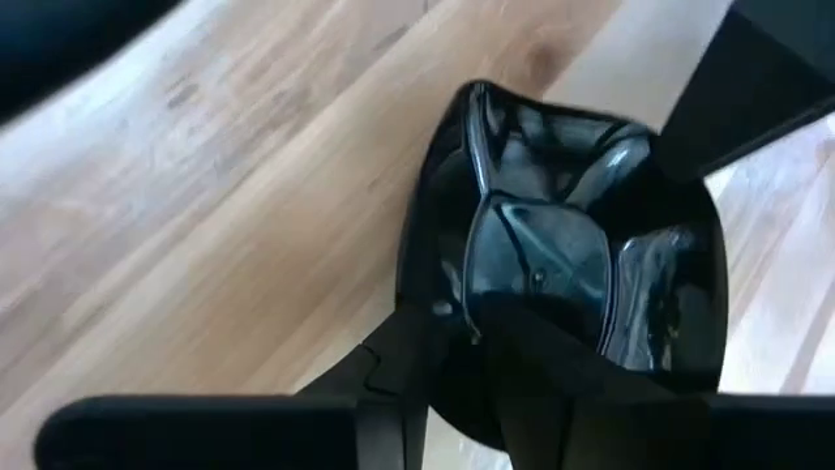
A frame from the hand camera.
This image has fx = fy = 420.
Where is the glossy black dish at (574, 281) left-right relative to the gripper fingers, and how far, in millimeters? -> right: 27 mm
